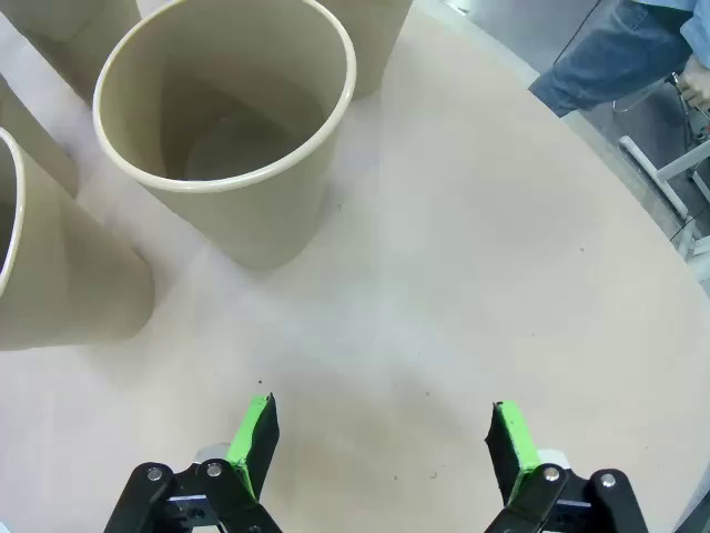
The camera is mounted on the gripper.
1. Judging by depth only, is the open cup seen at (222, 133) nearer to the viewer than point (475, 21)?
yes
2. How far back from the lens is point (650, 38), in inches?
20.6 in
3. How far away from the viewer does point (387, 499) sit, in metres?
0.237 m
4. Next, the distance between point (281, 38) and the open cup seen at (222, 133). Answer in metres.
0.148 m
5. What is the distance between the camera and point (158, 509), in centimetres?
7.3 cm
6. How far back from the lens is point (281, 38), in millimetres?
133 mm
